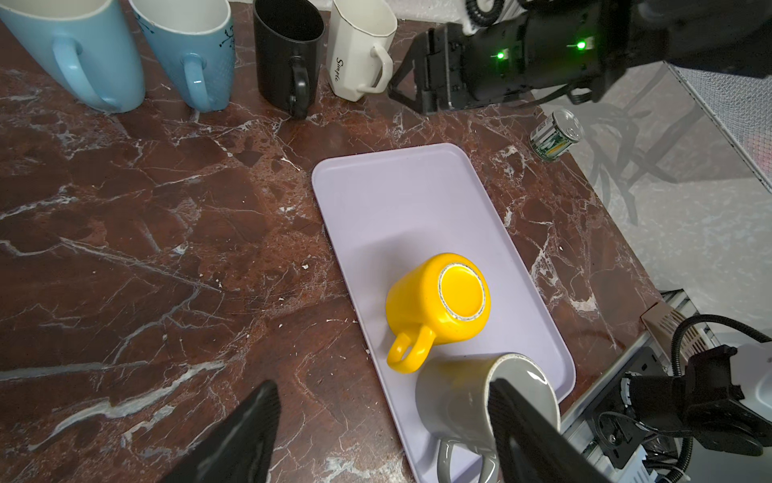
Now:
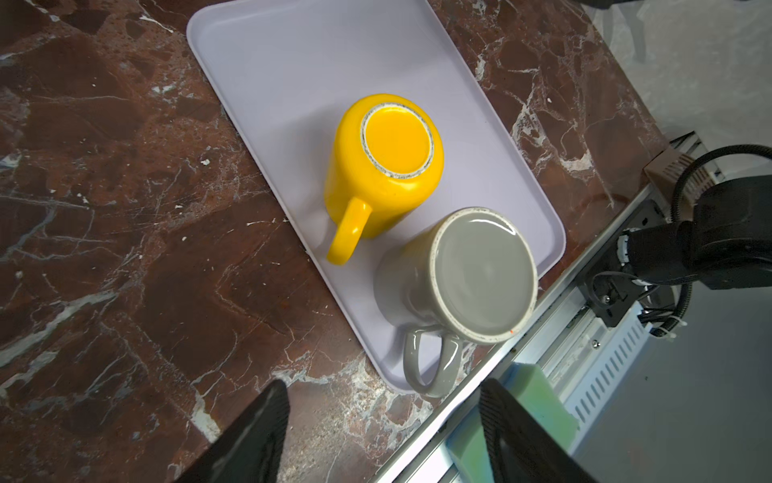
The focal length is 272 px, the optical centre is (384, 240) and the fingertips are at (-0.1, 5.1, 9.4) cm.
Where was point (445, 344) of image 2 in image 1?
[485, 462]
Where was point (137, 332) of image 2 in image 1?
[233, 400]
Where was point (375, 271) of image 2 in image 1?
[417, 378]
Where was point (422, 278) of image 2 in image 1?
[476, 405]
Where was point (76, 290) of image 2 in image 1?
[199, 356]
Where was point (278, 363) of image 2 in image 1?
[333, 450]
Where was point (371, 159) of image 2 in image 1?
[444, 303]
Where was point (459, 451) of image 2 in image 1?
out of view
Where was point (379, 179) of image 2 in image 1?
[447, 318]
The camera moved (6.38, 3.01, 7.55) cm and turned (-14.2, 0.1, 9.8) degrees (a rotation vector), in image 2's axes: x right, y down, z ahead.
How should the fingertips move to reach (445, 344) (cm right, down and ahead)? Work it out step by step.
Match in image 1: (485, 462)
Lens distortion: small
With the camera's turn undone = (485, 462) rotated by (14.2, -0.1, -9.8) degrees = (497, 351)
Parallax in x = 497 - 445 = 52 px
Pixels from centre = 497 - 384 = 113 px
Depth = (focal length * move right - pixels from centre * move ahead) / parallax = (272 * 6.38 - 113 * 7.55) / 52 = (1735.36 - 853.15) / 52 = 882.21 / 52 = 17.0 cm
Right of the camera ~ 3.9 cm
Down from the camera ~ 6.1 cm
Offset = (right, down, depth) - fingertips = (3.9, 6.1, 17.0) - (-0.1, 5.1, 9.4) = (4.0, 1.0, 7.6) cm
Between the fingers? no
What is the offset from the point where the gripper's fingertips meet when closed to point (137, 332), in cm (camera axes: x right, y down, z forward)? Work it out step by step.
Match in image 1: (233, 400)
Lens distortion: small
With the camera's turn undone = (233, 400) rotated by (14.2, -0.1, -9.8) degrees = (270, 340)
Parallax in x = 270 - 137 = 133 px
Pixels from centre = 270 - 384 = -114 px
Depth = (focal length * move right - pixels from centre * move ahead) / parallax = (272 * 6.38 - (-114) * 7.55) / 133 = (1735.36 - (-860.7)) / 133 = 2596.06 / 133 = 19.5 cm
Right of the camera ~ -17.8 cm
Down from the camera ~ 6.2 cm
Offset = (right, down, depth) - fingertips = (-17.8, 6.2, 19.5) - (-0.1, 5.1, 9.4) = (-17.7, 1.1, 10.1) cm
Between the fingers? no
